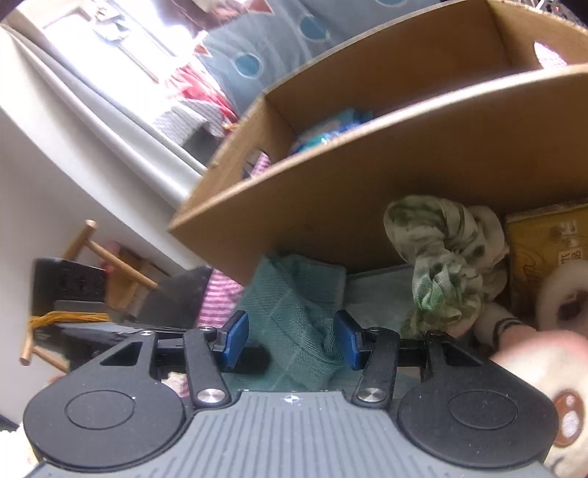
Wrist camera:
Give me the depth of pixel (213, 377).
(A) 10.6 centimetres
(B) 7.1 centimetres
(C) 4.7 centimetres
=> B
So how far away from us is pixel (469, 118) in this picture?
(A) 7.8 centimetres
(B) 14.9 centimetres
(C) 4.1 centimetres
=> A
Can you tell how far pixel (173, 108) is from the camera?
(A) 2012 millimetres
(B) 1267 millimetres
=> B
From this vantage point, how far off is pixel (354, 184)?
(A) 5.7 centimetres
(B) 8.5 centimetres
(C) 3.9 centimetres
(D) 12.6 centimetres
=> D
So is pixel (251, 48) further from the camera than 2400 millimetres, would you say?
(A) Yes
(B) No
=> B
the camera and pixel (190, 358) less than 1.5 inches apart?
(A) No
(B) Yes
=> A
